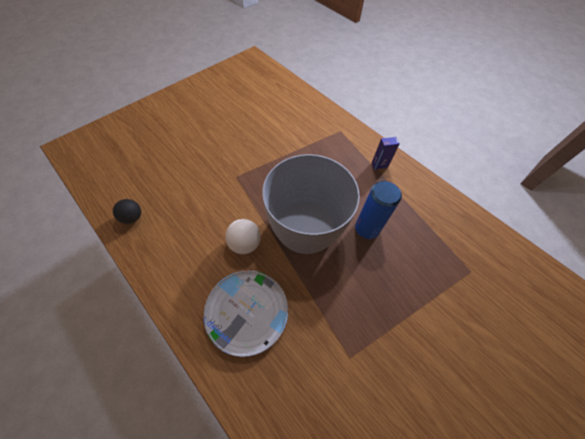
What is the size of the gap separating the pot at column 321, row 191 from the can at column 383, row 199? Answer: 0.021 m
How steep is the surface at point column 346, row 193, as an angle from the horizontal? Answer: 84 deg
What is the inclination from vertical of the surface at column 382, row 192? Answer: 90 deg
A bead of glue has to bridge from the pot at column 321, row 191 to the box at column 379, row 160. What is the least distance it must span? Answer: 0.148 m
